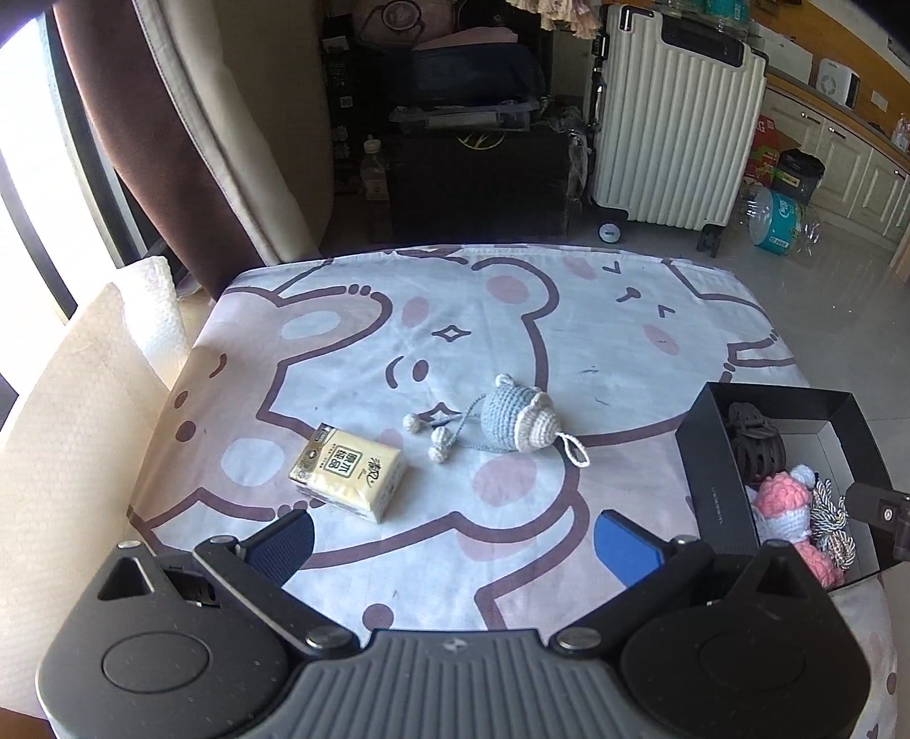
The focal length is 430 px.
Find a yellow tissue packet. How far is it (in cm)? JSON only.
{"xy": [348, 473], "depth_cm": 29.2}
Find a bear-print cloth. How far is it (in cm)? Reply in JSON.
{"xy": [569, 319], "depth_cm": 42.4}
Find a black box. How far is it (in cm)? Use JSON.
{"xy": [718, 484], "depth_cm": 26.0}
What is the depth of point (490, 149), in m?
0.646
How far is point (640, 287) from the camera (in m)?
0.457
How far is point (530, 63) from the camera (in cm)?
60.0
